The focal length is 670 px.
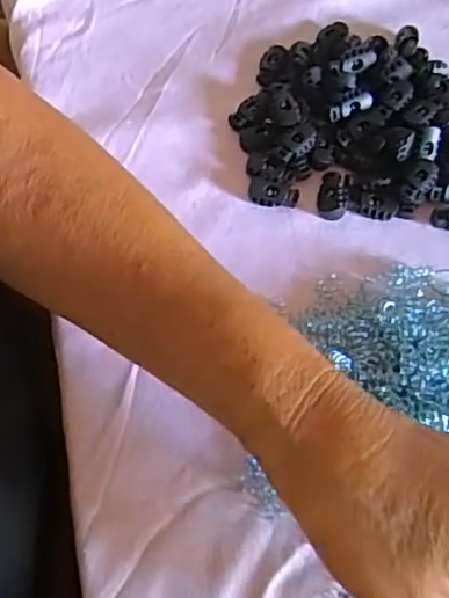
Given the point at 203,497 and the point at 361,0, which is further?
the point at 361,0

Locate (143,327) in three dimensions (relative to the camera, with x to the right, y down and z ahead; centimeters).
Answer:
(-3.2, 1.1, 26.3)

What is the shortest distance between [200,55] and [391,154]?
0.453 feet

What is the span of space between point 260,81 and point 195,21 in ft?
0.21

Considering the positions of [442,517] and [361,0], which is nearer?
[442,517]

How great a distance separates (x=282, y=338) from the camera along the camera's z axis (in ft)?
0.80

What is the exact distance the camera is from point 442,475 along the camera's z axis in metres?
0.22

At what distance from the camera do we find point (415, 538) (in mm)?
211

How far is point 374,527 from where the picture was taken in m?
0.21

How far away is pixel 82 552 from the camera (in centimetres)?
30.1

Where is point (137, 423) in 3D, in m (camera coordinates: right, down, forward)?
(-0.043, 0.061, 0.328)

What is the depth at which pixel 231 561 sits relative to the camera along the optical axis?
30.4 cm

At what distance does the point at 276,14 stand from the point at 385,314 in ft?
0.74

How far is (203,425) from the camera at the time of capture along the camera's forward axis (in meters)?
0.33

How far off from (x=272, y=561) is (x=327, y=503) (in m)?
0.10

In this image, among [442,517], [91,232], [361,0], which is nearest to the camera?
[442,517]

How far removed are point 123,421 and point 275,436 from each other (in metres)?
0.12

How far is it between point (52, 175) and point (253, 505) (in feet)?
0.57

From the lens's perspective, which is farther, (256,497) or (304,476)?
(256,497)

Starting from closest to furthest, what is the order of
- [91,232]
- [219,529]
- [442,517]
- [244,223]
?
[442,517]
[91,232]
[219,529]
[244,223]

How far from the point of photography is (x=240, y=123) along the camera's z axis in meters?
0.40

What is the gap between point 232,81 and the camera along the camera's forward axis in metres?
0.42

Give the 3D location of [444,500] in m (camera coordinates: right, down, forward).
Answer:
(0.069, 0.063, 0.214)
